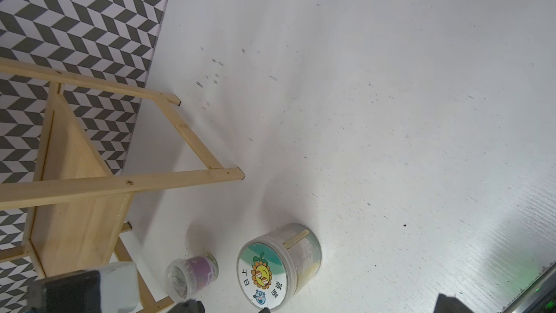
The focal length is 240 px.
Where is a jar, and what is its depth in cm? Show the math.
Pixel: (274, 271)
Edges: (240, 286), (320, 246)
Size in the image = sqrt((320 - 240)^2 + (286 - 246)^2) = 89 px
Actual size ≈ 11.2 cm
Depth = focal length * actual size / size in the image = 240 * 11.2 / 89 = 30.2 cm
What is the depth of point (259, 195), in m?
0.38
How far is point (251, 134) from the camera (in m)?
0.38
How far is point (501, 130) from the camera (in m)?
0.24
